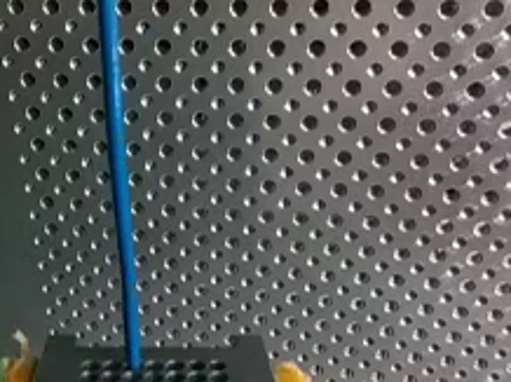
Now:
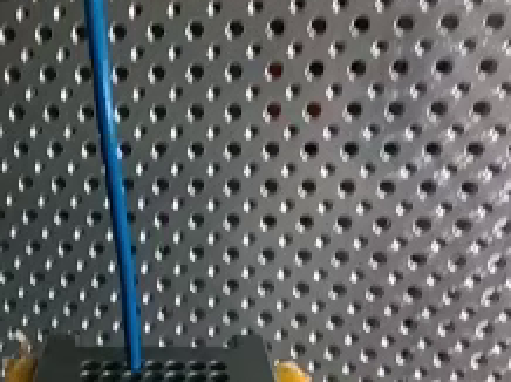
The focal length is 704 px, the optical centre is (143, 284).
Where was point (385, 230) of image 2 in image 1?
[451, 11]
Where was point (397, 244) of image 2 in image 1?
[463, 28]
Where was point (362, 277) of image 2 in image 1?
[419, 69]
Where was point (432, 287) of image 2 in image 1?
[498, 78]
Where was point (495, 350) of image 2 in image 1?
out of view
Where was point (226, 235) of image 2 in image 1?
[270, 21]
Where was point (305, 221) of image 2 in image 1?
[361, 2]
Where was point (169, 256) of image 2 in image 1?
[206, 49]
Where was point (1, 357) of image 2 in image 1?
[24, 169]
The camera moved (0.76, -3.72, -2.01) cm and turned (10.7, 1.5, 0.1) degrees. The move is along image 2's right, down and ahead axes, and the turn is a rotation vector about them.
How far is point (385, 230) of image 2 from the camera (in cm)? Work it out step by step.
In image 1: (451, 11)
Lens distortion: small
With the camera's turn undone = (451, 11) rotated by (-10.7, -1.5, -0.1) degrees = (414, 155)
Parallax in y = 155 - 230 = -75 px
Pixels from centre = 155 - 284 = -129 px
Depth = (focal length * move down - pixels from centre * move ahead) / parallax = (704 * (-3.72) - (-129) * (-2.01)) / (-75) = (-2618.88 - 259.29) / (-75) = -2878.17 / (-75) = 38.4 cm
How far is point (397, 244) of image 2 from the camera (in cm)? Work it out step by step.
In image 1: (463, 28)
Lens distortion: small
With the camera's turn undone = (463, 28) rotated by (-10.7, -1.5, -0.1) degrees = (426, 170)
Parallax in y = 170 - 244 = -74 px
Pixels from centre = 170 - 284 = -114 px
Depth = (focal length * move down - pixels from centre * move ahead) / parallax = (704 * (-3.72) - (-114) * (-2.01)) / (-74) = (-2618.88 - 229.14) / (-74) = -2848.02 / (-74) = 38.5 cm
